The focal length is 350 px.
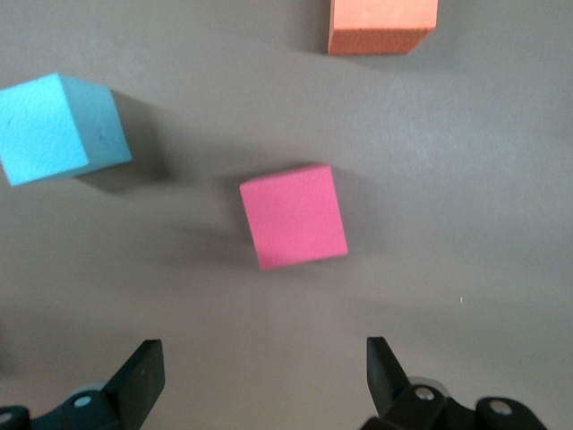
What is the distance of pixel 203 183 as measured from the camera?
28.4cm

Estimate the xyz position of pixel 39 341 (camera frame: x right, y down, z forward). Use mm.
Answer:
(-234, 118, 322)

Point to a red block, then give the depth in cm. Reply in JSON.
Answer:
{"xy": [294, 215], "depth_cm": 22.3}

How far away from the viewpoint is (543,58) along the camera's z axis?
251 mm

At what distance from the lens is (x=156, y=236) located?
29.6cm

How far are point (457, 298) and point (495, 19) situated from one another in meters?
0.216

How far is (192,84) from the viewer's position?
0.270m

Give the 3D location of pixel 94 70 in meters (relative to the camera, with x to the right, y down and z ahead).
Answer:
(-0.154, -0.116, 0.272)

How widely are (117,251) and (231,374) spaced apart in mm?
151

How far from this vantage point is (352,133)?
0.269 m

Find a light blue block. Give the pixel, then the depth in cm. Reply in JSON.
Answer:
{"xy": [58, 128], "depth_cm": 22.3}

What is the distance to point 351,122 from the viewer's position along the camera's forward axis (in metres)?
0.268

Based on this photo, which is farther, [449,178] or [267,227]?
[449,178]

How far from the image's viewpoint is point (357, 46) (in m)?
0.237

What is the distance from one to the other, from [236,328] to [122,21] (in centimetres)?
26.6

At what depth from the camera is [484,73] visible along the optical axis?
25.5 centimetres

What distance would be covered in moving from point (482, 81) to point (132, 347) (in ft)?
1.209

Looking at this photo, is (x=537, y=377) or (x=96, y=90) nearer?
(x=96, y=90)

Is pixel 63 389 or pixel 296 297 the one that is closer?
pixel 296 297
